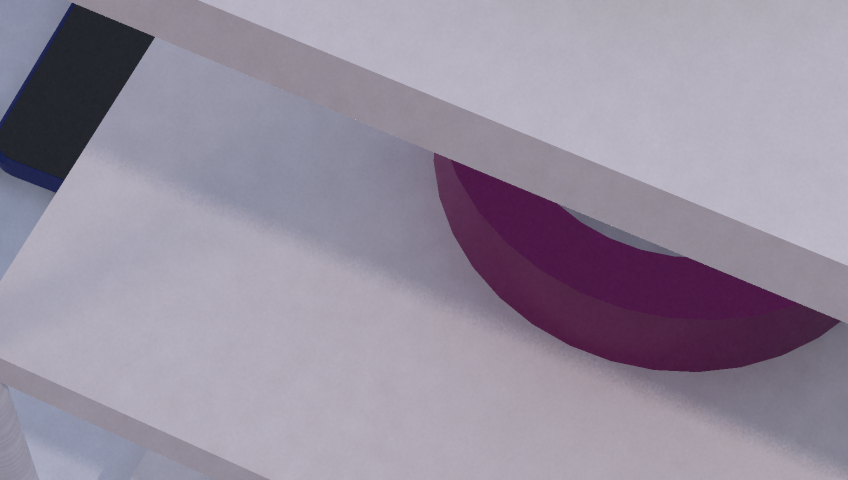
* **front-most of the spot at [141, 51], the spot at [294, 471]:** The spot at [294, 471]
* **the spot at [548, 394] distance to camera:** 446mm
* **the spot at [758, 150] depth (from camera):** 284mm
